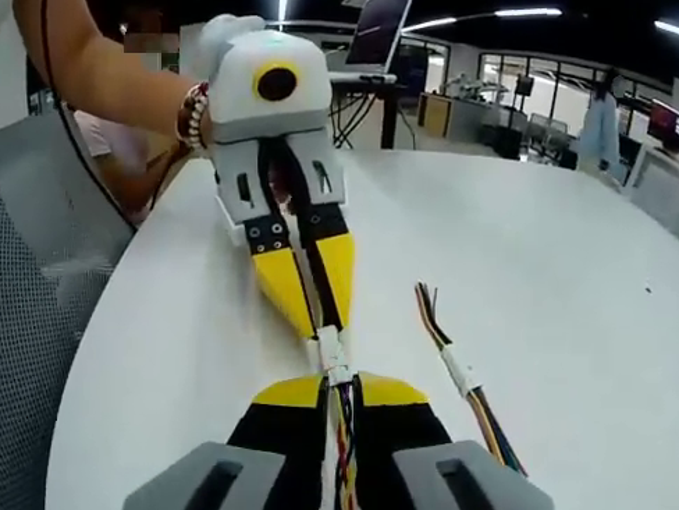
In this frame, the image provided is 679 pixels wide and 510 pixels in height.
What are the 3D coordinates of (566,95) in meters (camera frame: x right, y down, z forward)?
(4.424, -3.028, 3.772)

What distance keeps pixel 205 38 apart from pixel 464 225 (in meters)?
0.31

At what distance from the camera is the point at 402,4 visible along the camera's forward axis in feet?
1.34

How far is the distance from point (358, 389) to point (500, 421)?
98 millimetres

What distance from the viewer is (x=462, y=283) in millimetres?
232

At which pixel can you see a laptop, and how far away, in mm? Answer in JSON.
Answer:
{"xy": [381, 24], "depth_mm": 500}

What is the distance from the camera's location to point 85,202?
0.20 m

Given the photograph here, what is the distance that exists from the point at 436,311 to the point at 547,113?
6.30 metres

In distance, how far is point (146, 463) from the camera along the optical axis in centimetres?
9.6

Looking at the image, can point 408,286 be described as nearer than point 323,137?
No

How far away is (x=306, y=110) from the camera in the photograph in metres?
0.17

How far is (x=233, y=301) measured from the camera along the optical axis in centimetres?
20.2

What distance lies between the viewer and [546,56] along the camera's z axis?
3724 millimetres

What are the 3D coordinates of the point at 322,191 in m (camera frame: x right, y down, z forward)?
(-0.010, -0.038, 0.173)

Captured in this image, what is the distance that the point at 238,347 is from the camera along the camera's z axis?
6.66 inches

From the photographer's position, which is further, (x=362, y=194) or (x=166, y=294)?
(x=362, y=194)

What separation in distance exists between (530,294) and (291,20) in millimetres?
6777

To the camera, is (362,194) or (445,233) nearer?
(445,233)

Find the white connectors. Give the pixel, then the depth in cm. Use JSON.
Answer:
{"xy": [333, 357], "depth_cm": 13.9}
